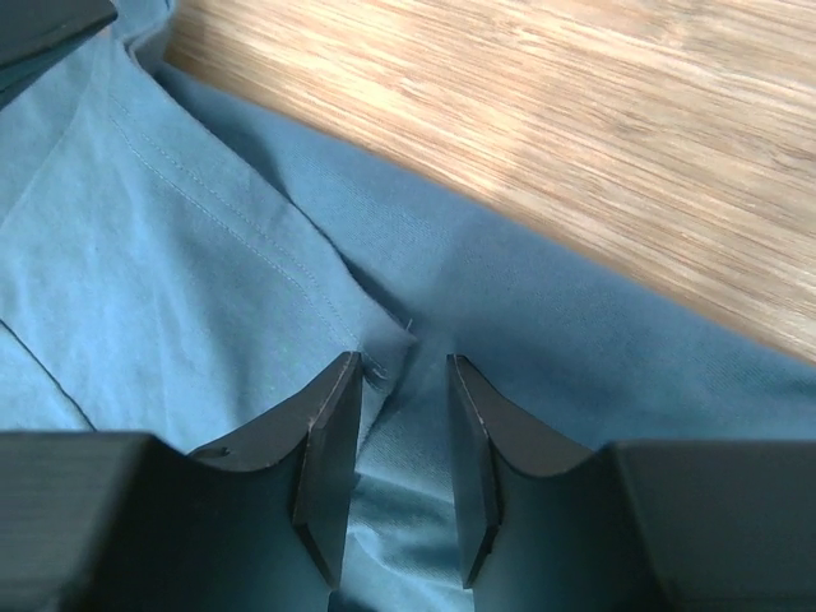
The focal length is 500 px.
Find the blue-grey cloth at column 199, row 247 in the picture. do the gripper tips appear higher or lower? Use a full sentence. The gripper tips are lower in the picture.
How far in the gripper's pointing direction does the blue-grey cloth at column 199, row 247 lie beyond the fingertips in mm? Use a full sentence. Projected onto the approach axis, the distance from the fingertips to the blue-grey cloth comes to 53 millimetres.
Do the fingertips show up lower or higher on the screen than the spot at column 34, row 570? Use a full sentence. The fingertips are higher in the image.
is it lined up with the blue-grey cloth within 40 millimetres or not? No
